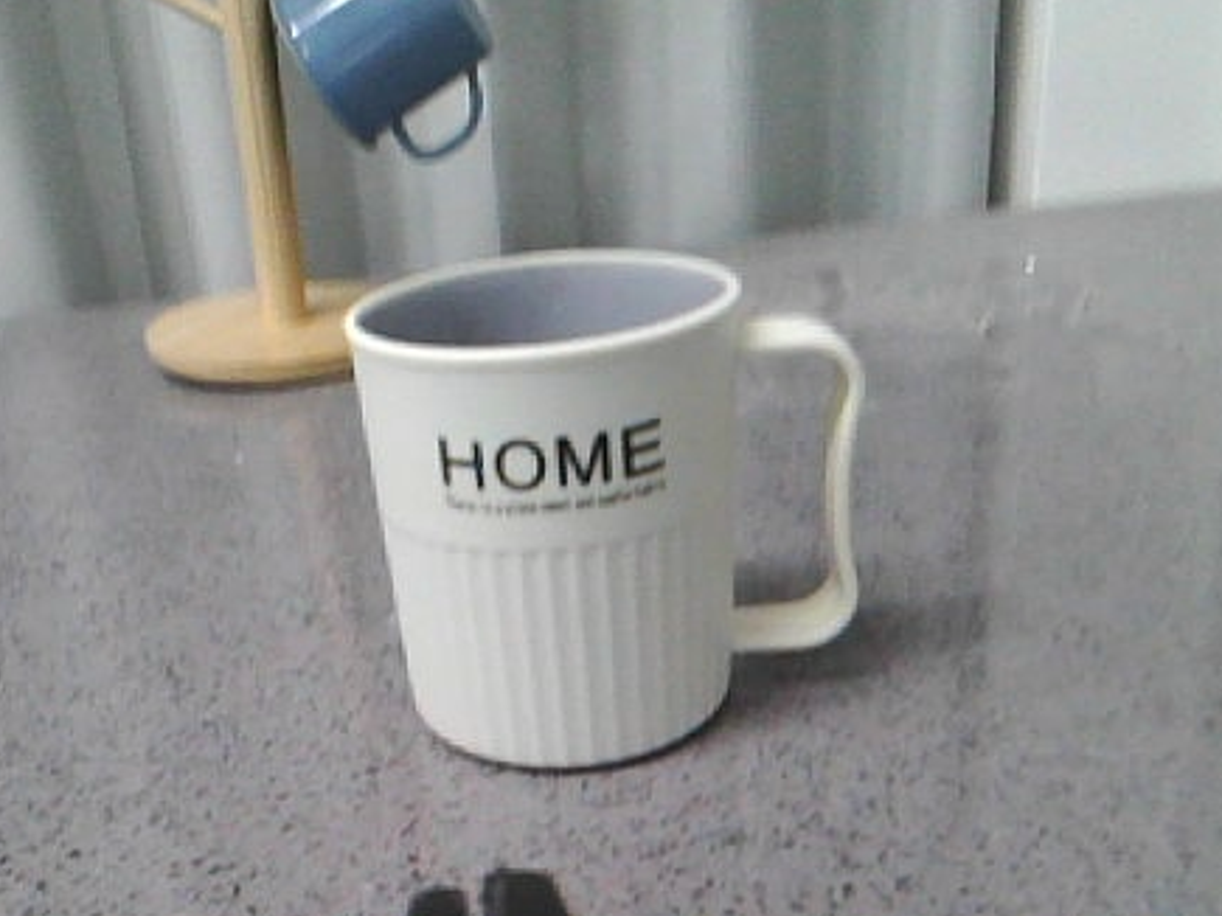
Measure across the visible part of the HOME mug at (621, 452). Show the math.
Actual size: about 11.7 cm
Edge pixels: (587, 251), (672, 747)
Size in the image = sqrt((672 - 587)^2 + (747 - 251)^2) = 503 px
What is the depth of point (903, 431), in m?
0.47
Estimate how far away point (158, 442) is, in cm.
53.6
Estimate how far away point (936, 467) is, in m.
0.44
